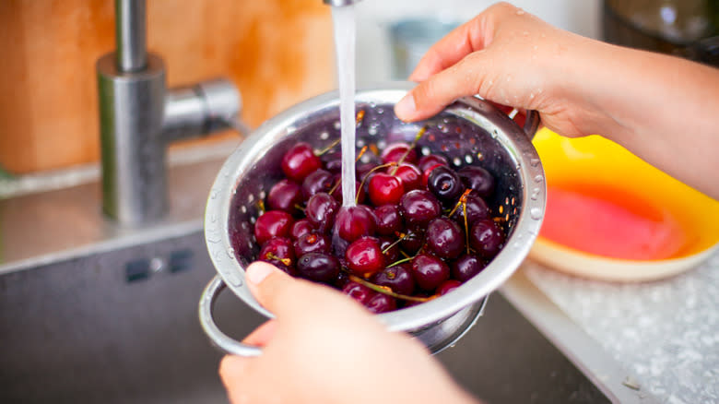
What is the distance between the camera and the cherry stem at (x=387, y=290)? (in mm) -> ~480 mm.
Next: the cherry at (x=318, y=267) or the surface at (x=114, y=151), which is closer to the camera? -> The cherry at (x=318, y=267).
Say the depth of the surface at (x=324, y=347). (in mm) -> ~409 mm.
